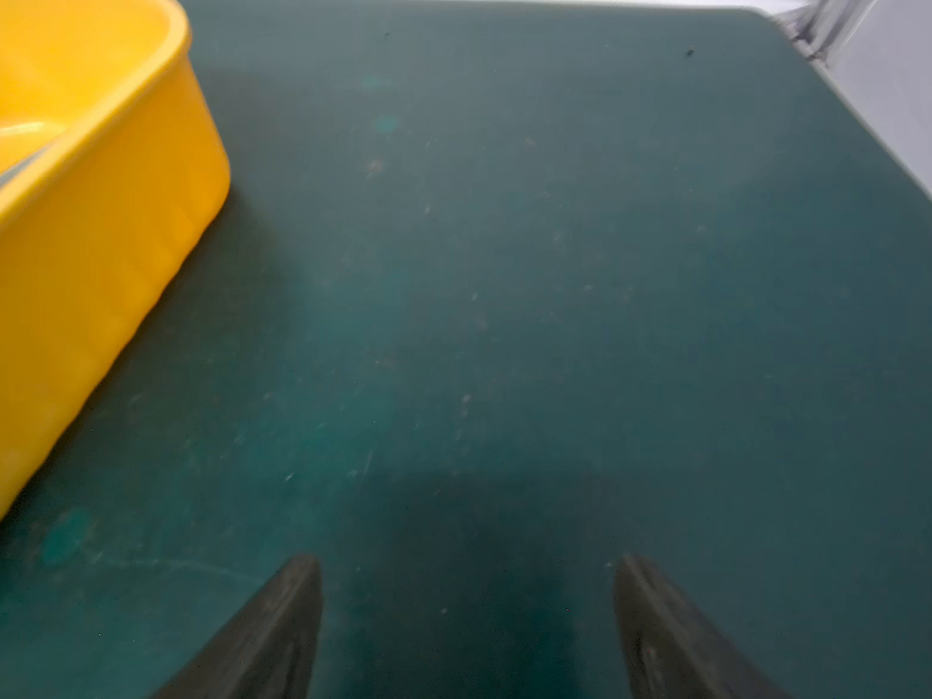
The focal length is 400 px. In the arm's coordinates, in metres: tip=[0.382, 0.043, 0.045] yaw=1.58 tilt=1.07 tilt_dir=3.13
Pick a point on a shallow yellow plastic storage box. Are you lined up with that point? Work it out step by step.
Shallow yellow plastic storage box: pixel (8, 317)
Spot straight below the gripper: (449, 599)
Offset right in the image: about -0.121 m
Offset up in the image: about 0.055 m
Image right, in the arm's axes = (cos(yaw), sin(yaw)) = (cos(1.58), sin(1.58)) = (-0.009, 1.000)
Image up, in the arm's axes = (-sin(yaw), cos(yaw)) = (-1.000, -0.009)
Move = offset right * image right + offset up * image up = -0.121 * (-0.009, 1.000) + 0.055 * (-1.000, -0.009) = (-0.054, -0.121) m
New position = tip + move = (0.382, 0.043) + (-0.054, -0.121) = (0.328, -0.078) m
Distance to move = sqrt((-0.054)^2 + (-0.121)^2) = 0.133 m
Lined up (within 0.02 m)? 0.133 >= 0.02, so no
